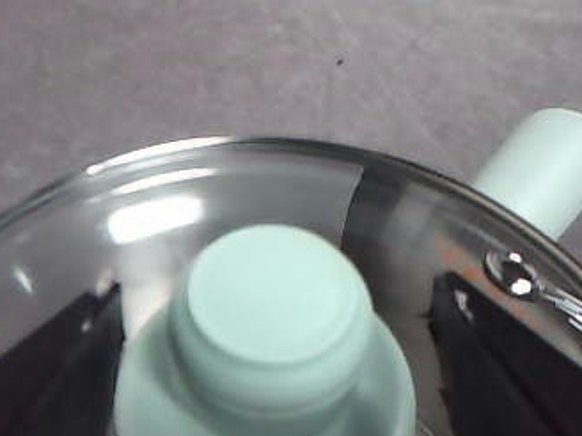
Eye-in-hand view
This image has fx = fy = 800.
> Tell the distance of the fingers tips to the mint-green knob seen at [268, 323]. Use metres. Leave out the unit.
0.006
